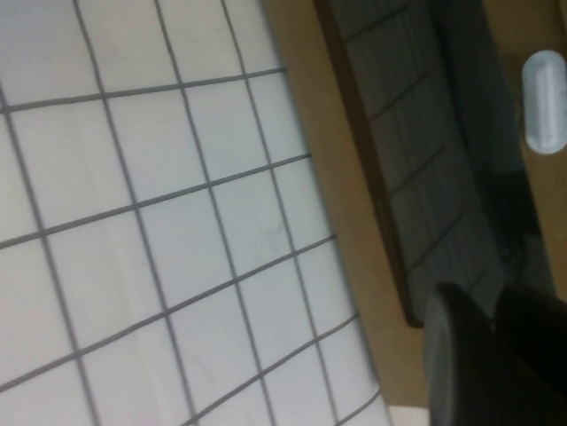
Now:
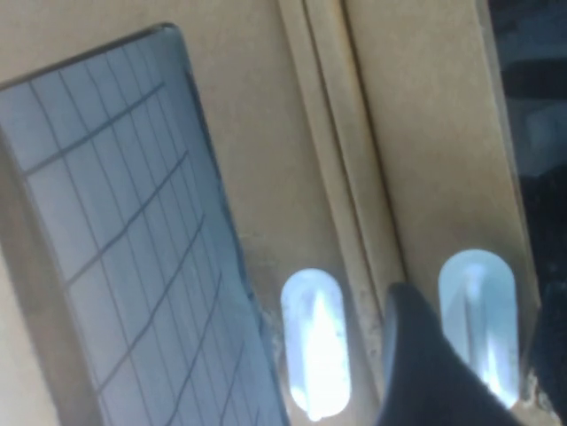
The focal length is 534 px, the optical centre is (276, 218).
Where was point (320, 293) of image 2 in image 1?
[550, 65]
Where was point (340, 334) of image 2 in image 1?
[563, 92]
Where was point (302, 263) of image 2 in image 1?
[537, 47]
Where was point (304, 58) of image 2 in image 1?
out of view
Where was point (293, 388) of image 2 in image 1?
[529, 135]
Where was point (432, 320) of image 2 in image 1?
on the gripper
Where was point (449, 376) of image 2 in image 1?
on the gripper
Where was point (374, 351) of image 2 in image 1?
out of view
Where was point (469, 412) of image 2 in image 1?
on the gripper
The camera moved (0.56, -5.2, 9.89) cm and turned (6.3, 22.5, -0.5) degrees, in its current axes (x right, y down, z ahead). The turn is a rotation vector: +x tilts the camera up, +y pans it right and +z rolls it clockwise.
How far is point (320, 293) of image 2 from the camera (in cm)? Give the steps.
Match in image 1: (550, 65)
Lens distortion: small
Without the rotation = (550, 65) rotated by (-6.3, -22.5, 0.5) degrees = (317, 141)
Shift in y = 141 − 293 = -152 px
Pixels from centre = 141 − 218 = -77 px
Depth = (focal length × move down − pixels from centre × move ahead) ÷ shift = (534 × (-5.2) − (-77) × 9.89) ÷ (-152) = (-2776.8 − (-761.53)) ÷ (-152) = -2015.27 ÷ (-152) = 13.3 cm
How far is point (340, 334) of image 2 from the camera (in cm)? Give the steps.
Match in image 1: (563, 92)
Lens distortion: small
Without the rotation = (563, 92) rotated by (-6.3, -22.5, 0.5) degrees = (328, 165)
Shift in y = 165 − 334 = -169 px
Pixels from centre = 165 − 218 = -53 px
Depth = (focal length × move down − pixels from centre × move ahead) ÷ shift = (534 × (-5.2) − (-53) × 9.89) ÷ (-169) = (-2776.8 − (-524.17)) ÷ (-169) = -2252.63 ÷ (-169) = 13.3 cm
